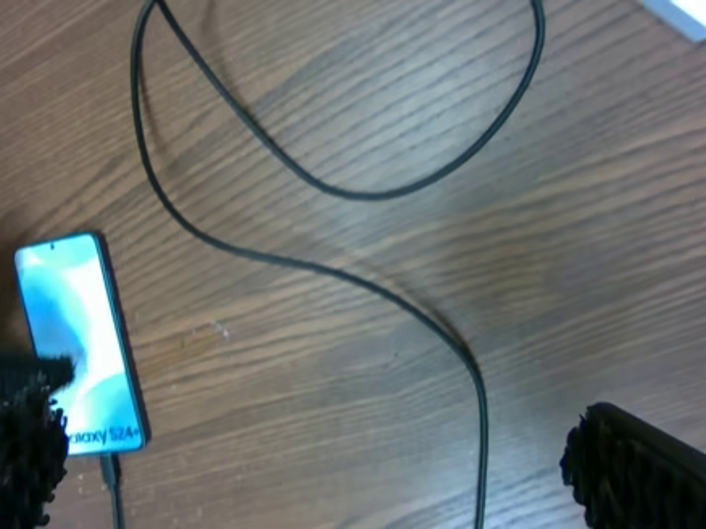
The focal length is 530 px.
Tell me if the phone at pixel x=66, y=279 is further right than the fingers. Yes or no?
no

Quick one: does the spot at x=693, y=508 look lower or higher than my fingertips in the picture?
The spot at x=693, y=508 is lower in the picture.

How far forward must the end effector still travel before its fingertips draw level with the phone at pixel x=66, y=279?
24.8 cm in the pointing direction.

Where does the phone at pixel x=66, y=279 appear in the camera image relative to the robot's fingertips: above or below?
In the camera image, the phone at pixel x=66, y=279 is above the robot's fingertips.

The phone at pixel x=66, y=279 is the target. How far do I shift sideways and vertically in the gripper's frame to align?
It's 18.6 cm to the left and 10.9 cm down in the gripper's frame.

